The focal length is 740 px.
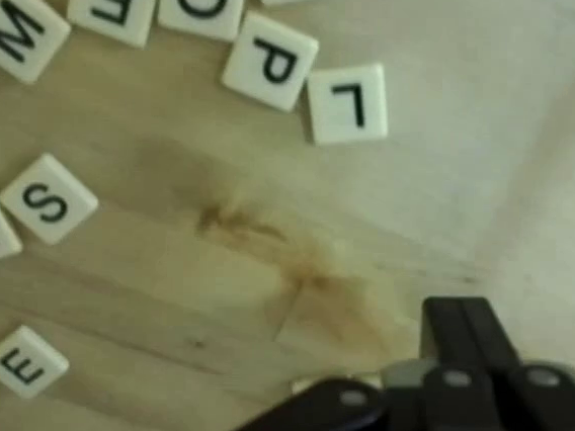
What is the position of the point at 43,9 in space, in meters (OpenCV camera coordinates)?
(-0.056, -0.047, 0.179)

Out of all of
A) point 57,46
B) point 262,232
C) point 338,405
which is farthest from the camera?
point 262,232

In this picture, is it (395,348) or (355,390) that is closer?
(355,390)

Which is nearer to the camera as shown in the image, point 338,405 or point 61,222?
point 338,405

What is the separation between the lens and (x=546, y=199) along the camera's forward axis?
202mm

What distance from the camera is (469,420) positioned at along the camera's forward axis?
110mm

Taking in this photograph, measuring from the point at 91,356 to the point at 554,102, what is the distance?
0.150 m

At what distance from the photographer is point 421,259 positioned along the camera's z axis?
0.210 metres

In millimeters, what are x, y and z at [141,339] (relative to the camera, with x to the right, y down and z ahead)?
(-44, 37, 221)

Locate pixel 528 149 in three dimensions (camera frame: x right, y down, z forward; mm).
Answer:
(64, -17, 196)

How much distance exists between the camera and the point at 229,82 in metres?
0.186

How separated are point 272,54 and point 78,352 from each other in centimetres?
10.8

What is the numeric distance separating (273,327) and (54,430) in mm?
80

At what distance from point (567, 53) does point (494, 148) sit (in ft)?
0.095

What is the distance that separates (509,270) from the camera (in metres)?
0.211

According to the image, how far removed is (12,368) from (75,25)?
0.104 meters

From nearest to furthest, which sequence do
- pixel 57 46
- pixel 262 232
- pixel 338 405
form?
1. pixel 338 405
2. pixel 57 46
3. pixel 262 232

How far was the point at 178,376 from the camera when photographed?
0.227m

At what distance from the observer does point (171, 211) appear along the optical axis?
20.4cm

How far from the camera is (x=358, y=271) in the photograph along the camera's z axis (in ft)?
0.694

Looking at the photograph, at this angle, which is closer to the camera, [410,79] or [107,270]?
[410,79]

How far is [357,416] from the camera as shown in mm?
113
